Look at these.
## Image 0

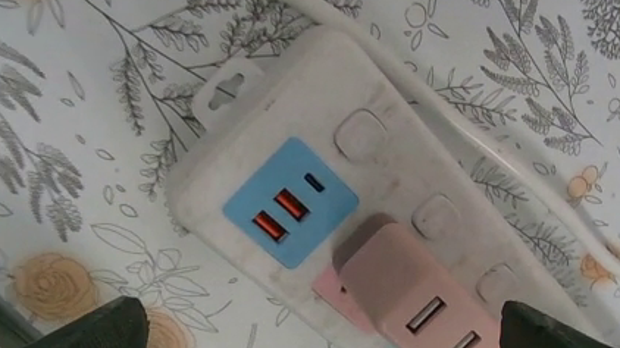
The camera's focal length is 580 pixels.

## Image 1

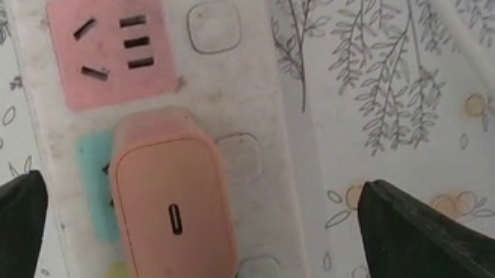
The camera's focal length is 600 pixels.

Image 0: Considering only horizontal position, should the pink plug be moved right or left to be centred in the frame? left
